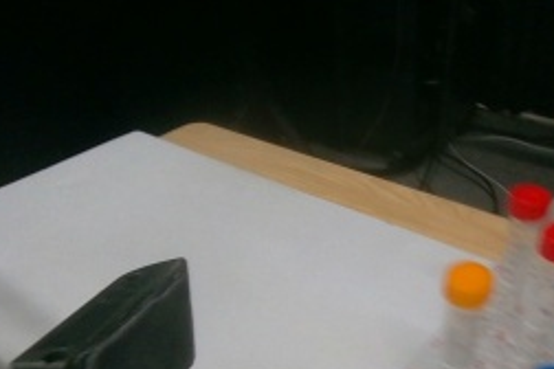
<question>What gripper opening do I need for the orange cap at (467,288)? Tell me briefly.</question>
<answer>Somewhere near 1.9 centimetres.</answer>
